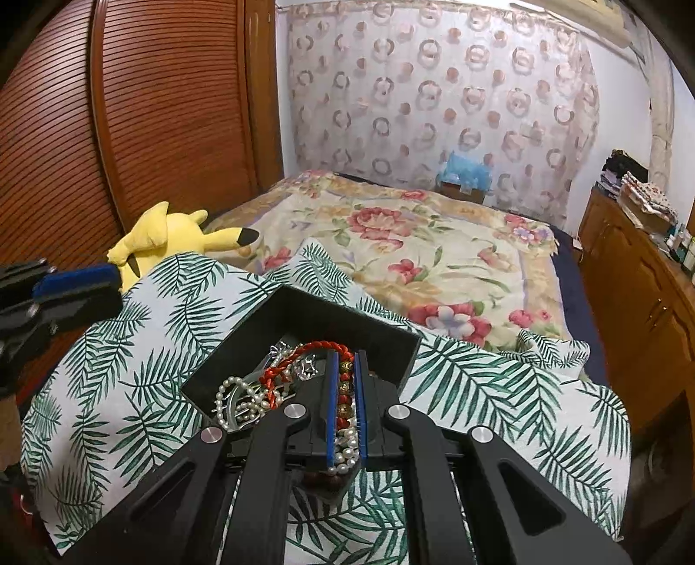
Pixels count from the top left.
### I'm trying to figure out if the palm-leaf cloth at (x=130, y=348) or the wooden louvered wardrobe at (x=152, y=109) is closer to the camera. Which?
palm-leaf cloth

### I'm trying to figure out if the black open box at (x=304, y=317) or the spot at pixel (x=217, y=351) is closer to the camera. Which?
spot at pixel (x=217, y=351)

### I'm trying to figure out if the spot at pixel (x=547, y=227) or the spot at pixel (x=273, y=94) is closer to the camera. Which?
spot at pixel (x=547, y=227)

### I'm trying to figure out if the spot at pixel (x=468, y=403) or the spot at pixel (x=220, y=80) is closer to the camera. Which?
spot at pixel (x=468, y=403)

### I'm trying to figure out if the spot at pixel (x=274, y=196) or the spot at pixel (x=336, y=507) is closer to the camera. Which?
spot at pixel (x=336, y=507)

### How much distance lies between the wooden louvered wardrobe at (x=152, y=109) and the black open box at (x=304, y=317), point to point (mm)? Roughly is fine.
990

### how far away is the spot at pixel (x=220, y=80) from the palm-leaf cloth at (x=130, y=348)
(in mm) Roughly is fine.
1145

